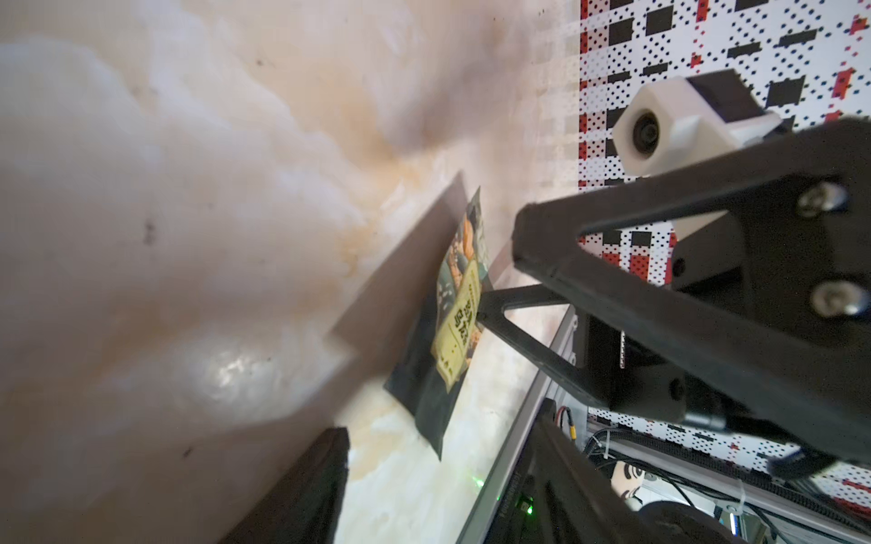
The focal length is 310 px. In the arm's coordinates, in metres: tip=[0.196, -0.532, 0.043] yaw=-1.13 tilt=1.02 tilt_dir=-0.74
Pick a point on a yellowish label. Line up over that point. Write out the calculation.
Yellowish label: at (455, 331)
Spot straight below the gripper: (370, 410)
Error right in the picture: about 0.045 m
Error up in the picture: about 0.016 m
Picture right, in the arm's axes = (cos(yaw), sin(yaw)) = (cos(-1.13), sin(-1.13)) = (0.427, -0.904)
Picture up, in the arm's axes = (-sin(yaw), cos(yaw)) = (0.904, 0.427)
Move = error right * picture right + error up * picture up = 0.045 * (0.427, -0.904) + 0.016 * (0.904, 0.427) = (0.034, -0.034) m
New position = tip + move = (0.196, -0.532) + (0.034, -0.034) = (0.230, -0.566) m
Length of the move = sqrt(0.034^2 + (-0.034)^2) = 0.048 m
Lined up already (within 0.02 m)? 0.048 >= 0.02, so no
